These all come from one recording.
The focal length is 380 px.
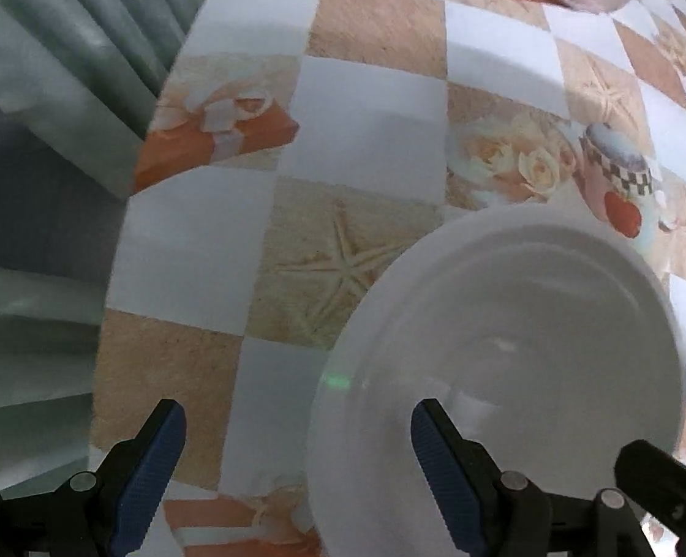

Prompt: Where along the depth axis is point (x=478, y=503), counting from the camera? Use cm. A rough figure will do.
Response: About 7 centimetres.

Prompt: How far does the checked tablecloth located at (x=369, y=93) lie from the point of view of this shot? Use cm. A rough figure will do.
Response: About 14 centimetres.

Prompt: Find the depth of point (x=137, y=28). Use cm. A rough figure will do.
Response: About 45 centimetres.

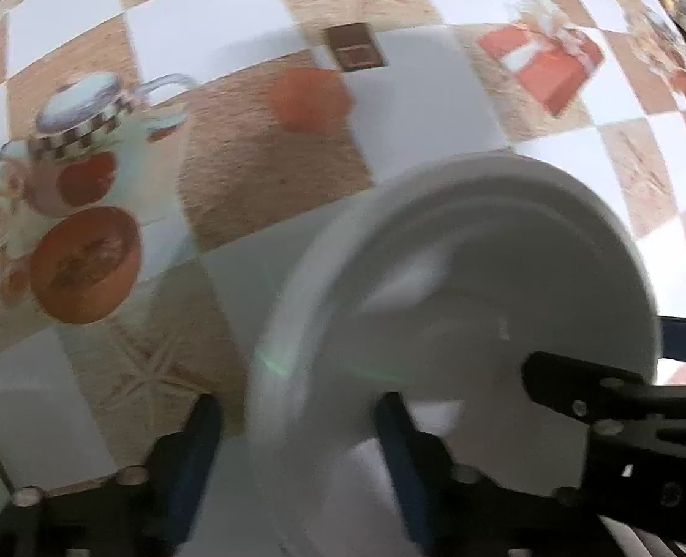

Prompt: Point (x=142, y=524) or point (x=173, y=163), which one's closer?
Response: Point (x=142, y=524).

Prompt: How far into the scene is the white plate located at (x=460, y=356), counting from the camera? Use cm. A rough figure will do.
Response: About 12 centimetres.

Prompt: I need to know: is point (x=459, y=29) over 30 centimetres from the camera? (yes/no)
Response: No.

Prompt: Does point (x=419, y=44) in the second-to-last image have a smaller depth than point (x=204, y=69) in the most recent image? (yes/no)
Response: No.

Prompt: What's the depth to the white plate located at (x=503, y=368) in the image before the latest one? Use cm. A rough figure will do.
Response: About 12 centimetres.

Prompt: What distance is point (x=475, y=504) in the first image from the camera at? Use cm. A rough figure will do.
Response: About 7 centimetres.

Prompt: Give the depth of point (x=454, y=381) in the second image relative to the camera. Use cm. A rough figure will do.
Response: About 12 centimetres.

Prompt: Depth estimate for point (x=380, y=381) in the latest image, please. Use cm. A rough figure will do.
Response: About 11 centimetres.

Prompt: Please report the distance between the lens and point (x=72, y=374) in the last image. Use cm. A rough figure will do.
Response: About 10 centimetres.

